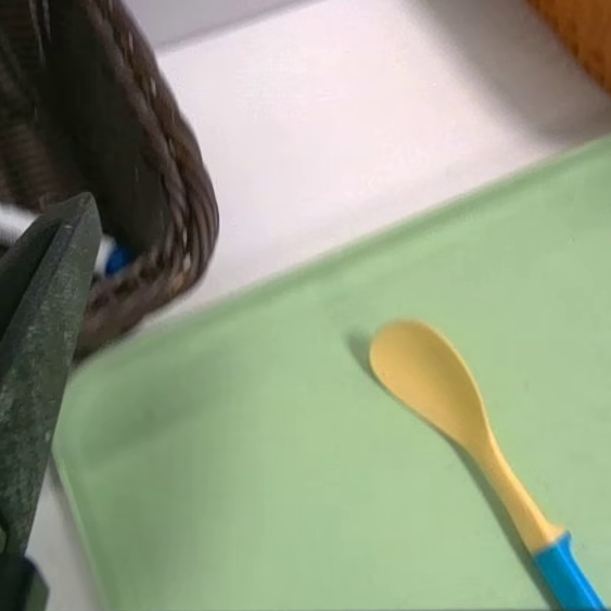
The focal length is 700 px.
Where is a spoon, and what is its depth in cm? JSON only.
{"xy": [419, 367], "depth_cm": 29.4}
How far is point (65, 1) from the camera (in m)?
0.292
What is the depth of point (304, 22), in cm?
41.5
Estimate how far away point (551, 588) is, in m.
0.264
